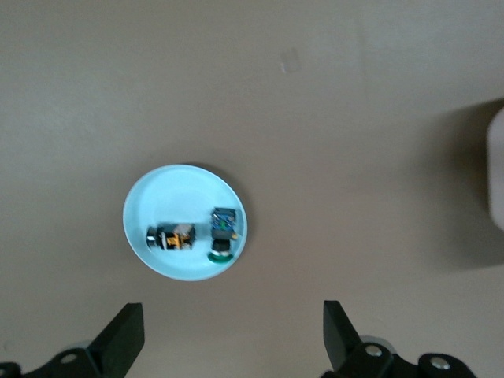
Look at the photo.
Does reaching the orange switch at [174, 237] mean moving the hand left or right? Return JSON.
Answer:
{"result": "left"}
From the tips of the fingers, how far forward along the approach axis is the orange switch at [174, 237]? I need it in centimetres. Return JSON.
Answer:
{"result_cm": 27.5}
